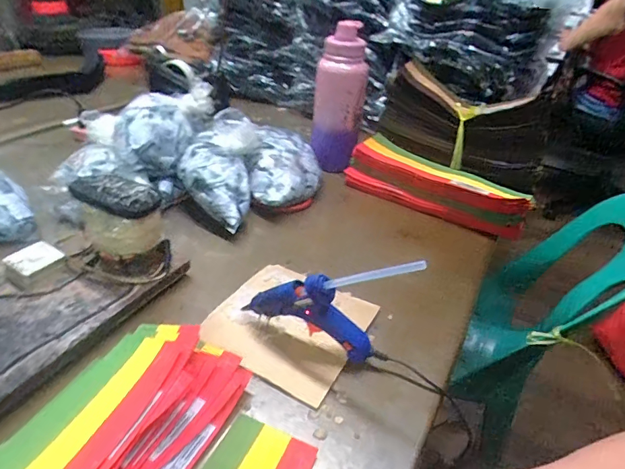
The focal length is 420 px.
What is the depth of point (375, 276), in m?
0.366
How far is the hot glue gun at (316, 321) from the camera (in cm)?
42.7
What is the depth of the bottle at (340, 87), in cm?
76.4
